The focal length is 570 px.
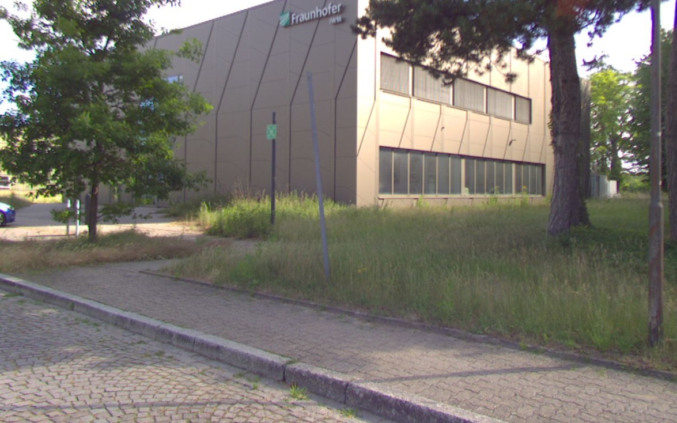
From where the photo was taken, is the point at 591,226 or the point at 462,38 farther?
the point at 591,226

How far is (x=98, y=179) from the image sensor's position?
12.3 m

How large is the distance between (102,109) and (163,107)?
129 centimetres

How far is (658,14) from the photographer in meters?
4.81

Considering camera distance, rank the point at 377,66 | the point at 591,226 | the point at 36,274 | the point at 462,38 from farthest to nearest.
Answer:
the point at 377,66
the point at 591,226
the point at 462,38
the point at 36,274

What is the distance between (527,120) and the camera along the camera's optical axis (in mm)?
37125

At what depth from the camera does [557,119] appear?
15.1m

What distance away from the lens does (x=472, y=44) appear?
9.74 metres

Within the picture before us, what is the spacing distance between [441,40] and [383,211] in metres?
12.1

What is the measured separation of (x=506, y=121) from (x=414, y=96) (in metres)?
9.81

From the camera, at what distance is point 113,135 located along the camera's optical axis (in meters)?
11.0

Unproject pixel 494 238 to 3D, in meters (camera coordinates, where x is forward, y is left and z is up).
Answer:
(13.66, -3.68, -0.60)

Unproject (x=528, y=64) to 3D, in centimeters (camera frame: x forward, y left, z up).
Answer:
(920, -307, 232)

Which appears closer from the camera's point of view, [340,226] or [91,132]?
[91,132]

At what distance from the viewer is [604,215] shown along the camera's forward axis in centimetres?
2359

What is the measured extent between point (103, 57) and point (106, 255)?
496 centimetres

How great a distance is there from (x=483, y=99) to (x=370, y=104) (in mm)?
11111

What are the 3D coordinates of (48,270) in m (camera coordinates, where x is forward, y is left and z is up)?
(9.85, 4.95, -0.97)

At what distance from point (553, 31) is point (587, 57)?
0.68m

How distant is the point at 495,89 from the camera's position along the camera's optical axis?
109 ft

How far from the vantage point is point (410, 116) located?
26632 mm

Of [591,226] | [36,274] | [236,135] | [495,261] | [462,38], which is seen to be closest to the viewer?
[495,261]

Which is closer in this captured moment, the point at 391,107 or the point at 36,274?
the point at 36,274
